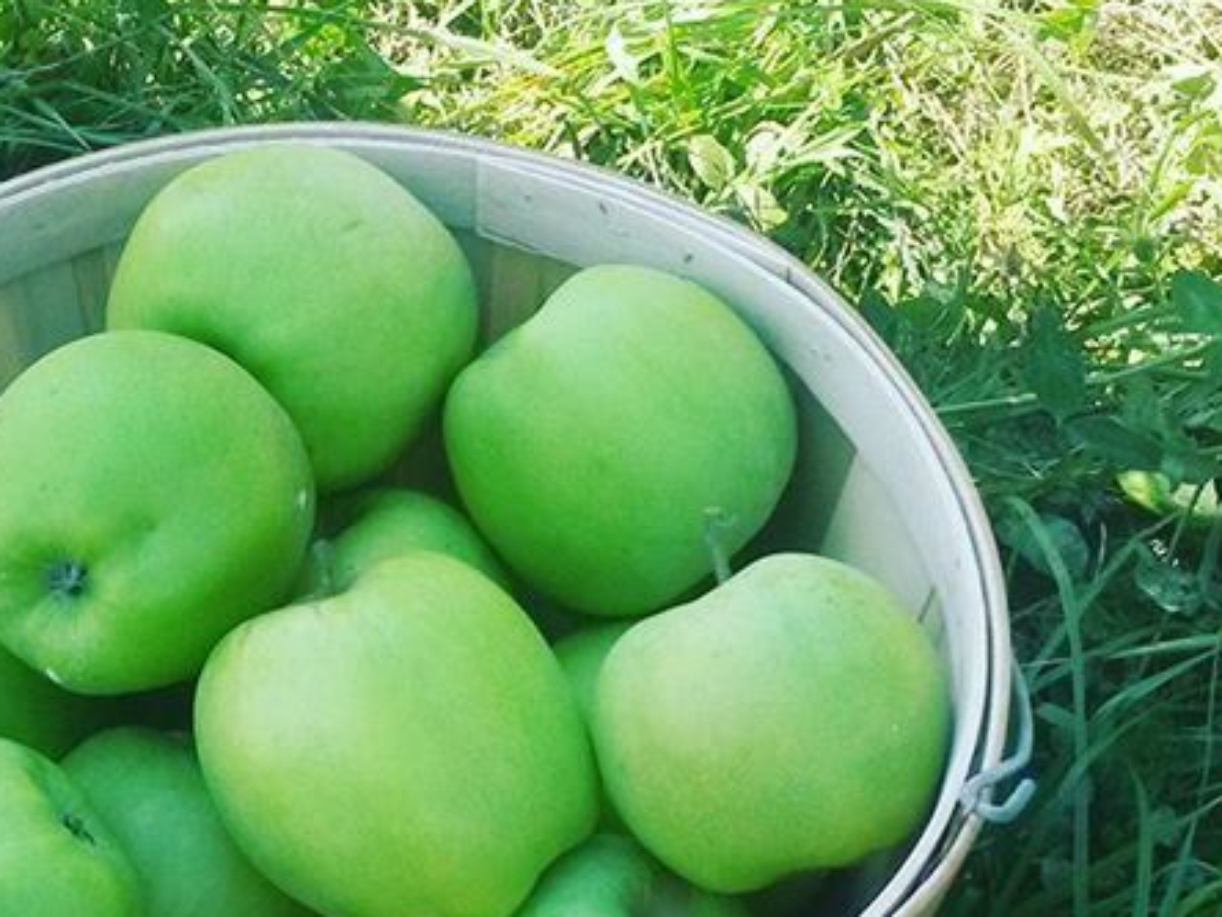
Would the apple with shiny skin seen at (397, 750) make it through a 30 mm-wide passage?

Nope.

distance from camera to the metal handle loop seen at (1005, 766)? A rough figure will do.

638 mm.

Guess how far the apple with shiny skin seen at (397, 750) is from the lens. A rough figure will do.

656 mm.

